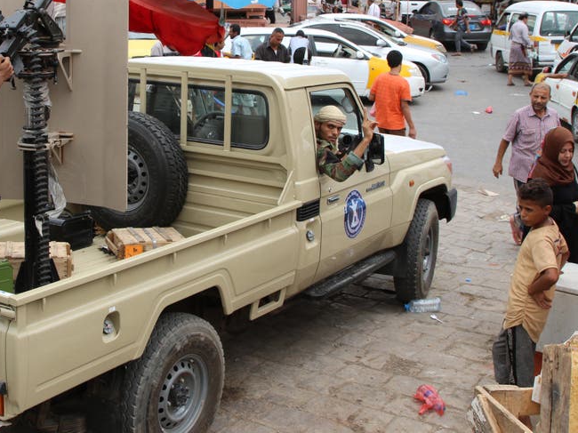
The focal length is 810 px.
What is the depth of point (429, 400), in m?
5.055
